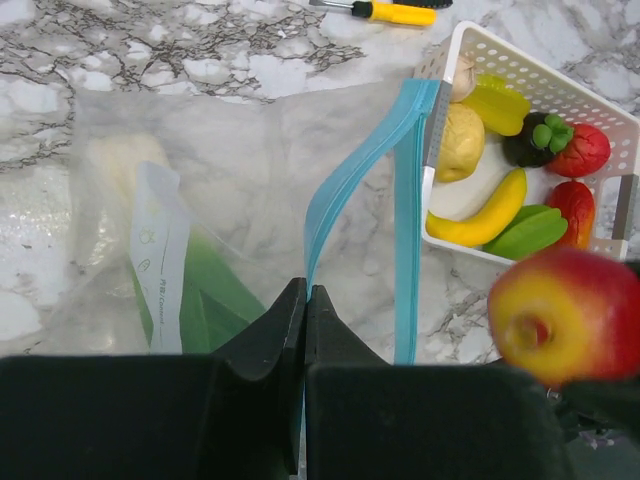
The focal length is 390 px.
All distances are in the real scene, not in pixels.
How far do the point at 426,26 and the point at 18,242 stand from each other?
0.450 meters

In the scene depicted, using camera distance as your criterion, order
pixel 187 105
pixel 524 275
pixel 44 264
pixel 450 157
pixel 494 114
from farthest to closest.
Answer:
pixel 494 114 → pixel 450 157 → pixel 187 105 → pixel 44 264 → pixel 524 275

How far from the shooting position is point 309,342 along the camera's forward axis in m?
0.089

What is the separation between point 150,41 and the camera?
331 mm

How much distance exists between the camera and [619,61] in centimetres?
57.3

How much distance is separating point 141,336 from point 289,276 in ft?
0.461

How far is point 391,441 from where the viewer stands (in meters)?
0.030

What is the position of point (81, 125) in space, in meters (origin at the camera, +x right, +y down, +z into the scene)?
(-0.194, -0.096, 0.312)

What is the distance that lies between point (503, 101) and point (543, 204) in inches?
6.46

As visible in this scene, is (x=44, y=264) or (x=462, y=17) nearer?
(x=44, y=264)

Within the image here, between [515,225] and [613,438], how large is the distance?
39.4 centimetres

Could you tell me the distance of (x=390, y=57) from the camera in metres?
0.422

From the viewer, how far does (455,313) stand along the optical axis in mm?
463

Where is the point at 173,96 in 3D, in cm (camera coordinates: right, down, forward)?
(-13.0, -12.9, 33.9)

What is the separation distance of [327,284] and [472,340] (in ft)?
0.680

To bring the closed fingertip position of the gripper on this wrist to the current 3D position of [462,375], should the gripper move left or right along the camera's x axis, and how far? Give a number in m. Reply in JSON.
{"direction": "right", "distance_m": 0.018}

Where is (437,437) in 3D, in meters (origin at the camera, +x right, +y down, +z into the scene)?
(0.009, 0.015, 0.030)

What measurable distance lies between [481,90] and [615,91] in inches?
12.51

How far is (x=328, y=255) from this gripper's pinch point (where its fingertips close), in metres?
0.249

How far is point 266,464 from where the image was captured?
67 mm

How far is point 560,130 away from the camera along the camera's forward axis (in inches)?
16.90

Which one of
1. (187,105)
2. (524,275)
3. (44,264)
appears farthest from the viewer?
(187,105)

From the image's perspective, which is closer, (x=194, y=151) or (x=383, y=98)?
(x=194, y=151)

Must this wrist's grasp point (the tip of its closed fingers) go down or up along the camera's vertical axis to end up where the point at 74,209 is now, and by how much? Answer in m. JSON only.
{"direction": "up", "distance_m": 0.047}

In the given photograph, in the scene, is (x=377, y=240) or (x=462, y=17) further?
(x=462, y=17)

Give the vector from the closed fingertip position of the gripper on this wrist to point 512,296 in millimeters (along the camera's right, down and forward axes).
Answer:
(102, 7, 48)

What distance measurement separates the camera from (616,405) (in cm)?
16.6
